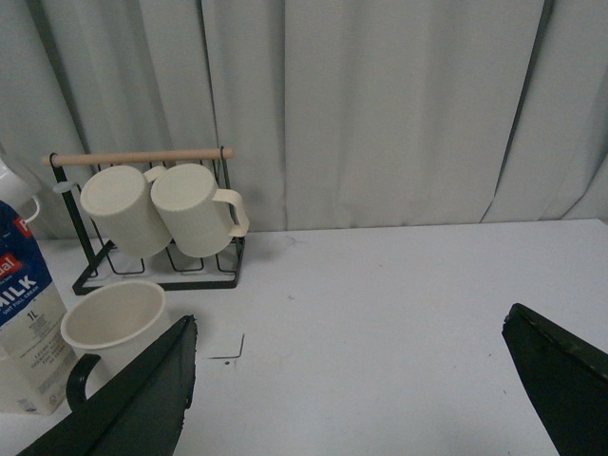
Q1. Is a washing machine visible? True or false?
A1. False

Q2. Range to pixel (245,297)? Spell it out.
A2. Fifty-one centimetres

